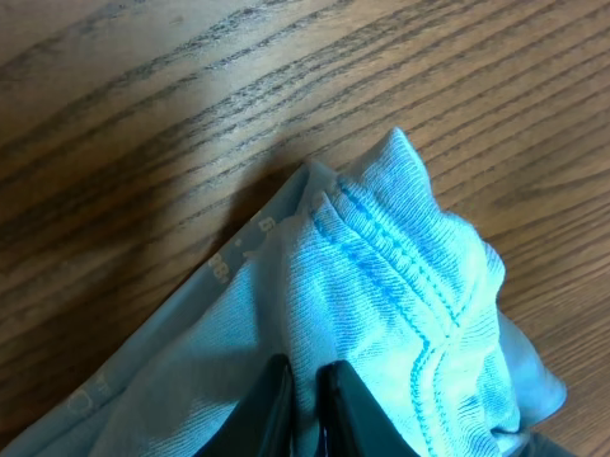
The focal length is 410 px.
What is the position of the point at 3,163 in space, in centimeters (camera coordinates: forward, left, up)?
(10.4, 7.6, 1.6)

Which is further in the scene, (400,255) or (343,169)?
(343,169)

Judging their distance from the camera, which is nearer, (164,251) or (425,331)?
(425,331)

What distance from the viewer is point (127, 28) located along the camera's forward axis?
0.344 feet

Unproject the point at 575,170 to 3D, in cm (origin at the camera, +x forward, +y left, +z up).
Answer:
(16.7, -11.1, 2.4)

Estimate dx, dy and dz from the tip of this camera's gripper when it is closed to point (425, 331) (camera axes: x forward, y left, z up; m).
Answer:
(0.006, -0.029, 0.008)

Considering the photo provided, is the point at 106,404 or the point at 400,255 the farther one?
the point at 106,404

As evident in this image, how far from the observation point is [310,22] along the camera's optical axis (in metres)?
0.119

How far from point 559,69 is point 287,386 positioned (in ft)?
0.495

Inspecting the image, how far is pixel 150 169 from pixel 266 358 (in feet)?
0.199

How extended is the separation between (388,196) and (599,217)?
13.8cm

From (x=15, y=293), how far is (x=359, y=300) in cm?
9.3

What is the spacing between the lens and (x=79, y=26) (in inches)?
4.00

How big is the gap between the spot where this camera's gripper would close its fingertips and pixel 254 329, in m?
0.021

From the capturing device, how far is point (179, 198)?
0.120 meters

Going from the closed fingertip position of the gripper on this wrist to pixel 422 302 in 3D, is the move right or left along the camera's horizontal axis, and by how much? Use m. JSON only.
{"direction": "right", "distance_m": 0.028}

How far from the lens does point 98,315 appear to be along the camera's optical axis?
0.399 ft

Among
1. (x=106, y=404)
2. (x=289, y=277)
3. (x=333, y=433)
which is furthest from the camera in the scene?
(x=106, y=404)

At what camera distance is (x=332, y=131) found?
0.425ft

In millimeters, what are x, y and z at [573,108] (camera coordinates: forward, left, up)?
(158, -105, 47)

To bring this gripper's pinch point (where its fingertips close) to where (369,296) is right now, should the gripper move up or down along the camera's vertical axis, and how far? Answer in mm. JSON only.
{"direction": "up", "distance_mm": 18}

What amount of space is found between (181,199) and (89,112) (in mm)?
32

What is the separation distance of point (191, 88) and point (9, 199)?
0.181 ft

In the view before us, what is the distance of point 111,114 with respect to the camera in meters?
0.109

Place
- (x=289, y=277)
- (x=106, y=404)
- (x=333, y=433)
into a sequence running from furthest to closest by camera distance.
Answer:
(x=106, y=404) > (x=289, y=277) > (x=333, y=433)

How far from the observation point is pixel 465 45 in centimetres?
13.6

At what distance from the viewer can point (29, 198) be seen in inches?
4.26
